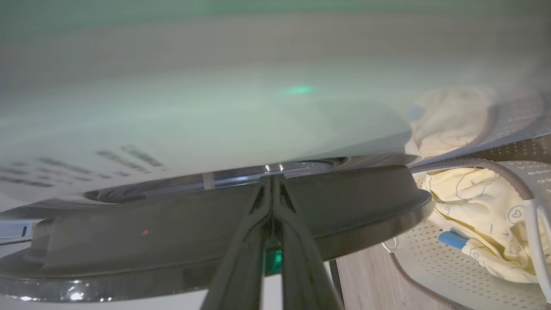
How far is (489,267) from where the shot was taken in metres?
0.295

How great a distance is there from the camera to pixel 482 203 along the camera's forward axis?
296mm

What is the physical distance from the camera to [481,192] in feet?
1.005

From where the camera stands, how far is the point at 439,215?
13.67 inches

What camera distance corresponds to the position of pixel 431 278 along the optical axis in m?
0.390

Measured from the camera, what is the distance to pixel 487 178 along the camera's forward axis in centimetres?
30.6

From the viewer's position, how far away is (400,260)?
0.450 metres

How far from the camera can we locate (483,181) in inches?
12.26

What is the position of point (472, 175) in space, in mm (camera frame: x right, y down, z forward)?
(327, 31, 333)

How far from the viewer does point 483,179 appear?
312mm
